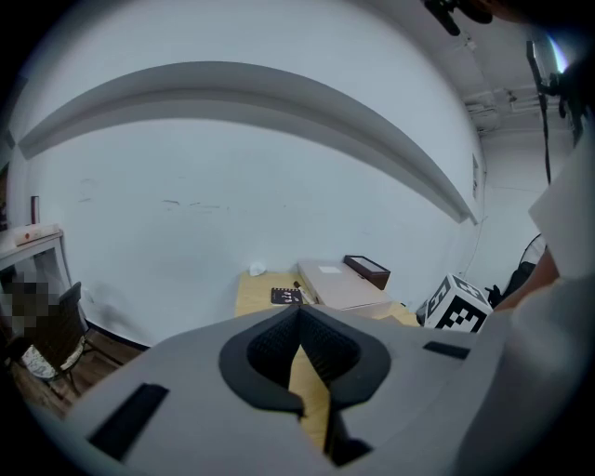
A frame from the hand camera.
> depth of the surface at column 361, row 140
Roughly 582 mm.
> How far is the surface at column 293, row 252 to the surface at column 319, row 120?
My estimate is 603 mm.
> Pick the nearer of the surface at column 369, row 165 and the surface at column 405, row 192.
It looks like the surface at column 369, row 165 is nearer.
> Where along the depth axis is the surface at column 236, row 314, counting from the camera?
Estimated at 333 mm.
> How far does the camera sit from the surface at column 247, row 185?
The surface at column 247, row 185 sits about 505 mm away.
